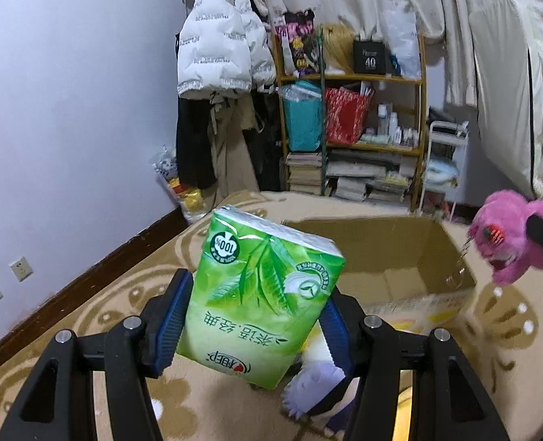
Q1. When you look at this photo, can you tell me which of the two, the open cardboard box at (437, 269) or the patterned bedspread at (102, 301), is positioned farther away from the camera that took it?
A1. I think the patterned bedspread.

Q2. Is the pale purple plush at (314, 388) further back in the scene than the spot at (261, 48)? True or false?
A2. false

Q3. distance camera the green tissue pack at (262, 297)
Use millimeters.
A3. It's 88 millimeters away.

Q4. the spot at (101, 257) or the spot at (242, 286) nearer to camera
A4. The nearer one is the spot at (242, 286).

